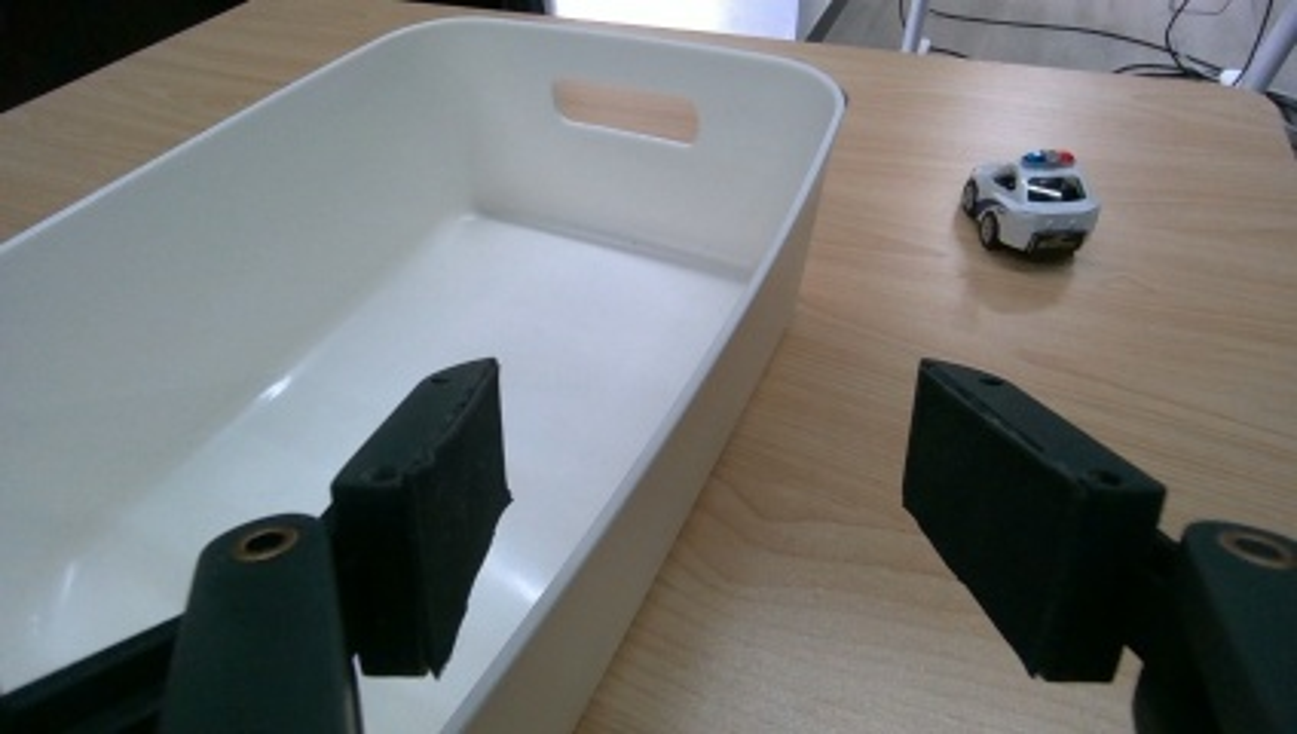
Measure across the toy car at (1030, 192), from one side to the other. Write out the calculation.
True size ≈ 4.3 cm
Edges: (1030, 154), (1030, 252)
Size in the image = 252 − 154 = 98 px
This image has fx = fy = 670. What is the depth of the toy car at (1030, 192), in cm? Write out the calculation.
Depth = focal length × true size / size in the image = 670 × 4.3 / 98 = 29.4 cm
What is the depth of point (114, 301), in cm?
22.3
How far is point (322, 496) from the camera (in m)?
0.238
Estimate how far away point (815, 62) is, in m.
0.446
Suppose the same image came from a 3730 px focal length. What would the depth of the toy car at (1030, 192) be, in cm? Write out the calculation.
Depth = focal length × true size / size in the image = 3730 × 4.3 / 98 = 163.7 cm
